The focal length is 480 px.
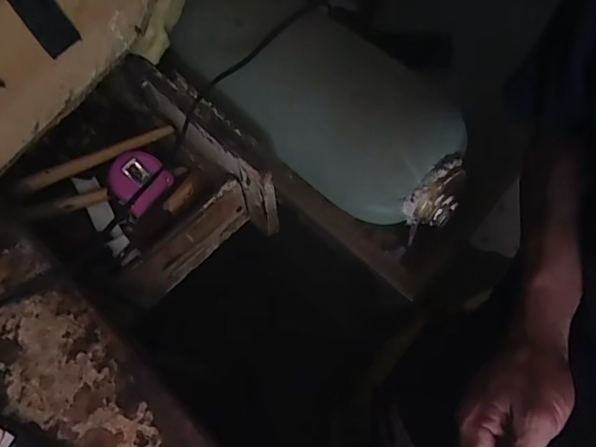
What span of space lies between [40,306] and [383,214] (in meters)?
0.29

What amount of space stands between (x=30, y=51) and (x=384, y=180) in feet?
0.98

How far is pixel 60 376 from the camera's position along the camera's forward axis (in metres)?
0.35

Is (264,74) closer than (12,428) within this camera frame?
No

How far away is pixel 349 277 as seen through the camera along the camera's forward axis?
3.622ft

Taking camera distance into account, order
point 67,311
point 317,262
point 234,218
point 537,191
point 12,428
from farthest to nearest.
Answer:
point 317,262 > point 234,218 > point 537,191 > point 67,311 > point 12,428

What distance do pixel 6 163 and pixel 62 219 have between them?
10.6 centimetres

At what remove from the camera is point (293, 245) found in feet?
3.55

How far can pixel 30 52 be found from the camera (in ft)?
1.17

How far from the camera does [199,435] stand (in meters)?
0.33

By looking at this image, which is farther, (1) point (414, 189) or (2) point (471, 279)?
(2) point (471, 279)

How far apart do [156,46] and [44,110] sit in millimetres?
118

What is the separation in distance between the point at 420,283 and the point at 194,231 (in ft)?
1.29

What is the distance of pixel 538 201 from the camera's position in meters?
0.42

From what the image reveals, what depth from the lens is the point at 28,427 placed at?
0.33 metres

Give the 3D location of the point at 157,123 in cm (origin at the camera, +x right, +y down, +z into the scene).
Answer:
(-15.8, -11.3, 53.7)

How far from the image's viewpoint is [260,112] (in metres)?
0.44

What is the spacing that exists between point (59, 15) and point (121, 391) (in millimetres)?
283

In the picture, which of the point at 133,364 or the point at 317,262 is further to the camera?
the point at 317,262

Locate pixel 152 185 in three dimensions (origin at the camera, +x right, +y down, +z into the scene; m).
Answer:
(-0.146, -0.038, 0.480)

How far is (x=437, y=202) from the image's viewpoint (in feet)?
1.39

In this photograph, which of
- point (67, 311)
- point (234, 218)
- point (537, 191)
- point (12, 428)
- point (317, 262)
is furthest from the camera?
point (317, 262)

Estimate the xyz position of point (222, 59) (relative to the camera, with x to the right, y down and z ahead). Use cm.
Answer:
(-7.9, -17.2, 49.9)
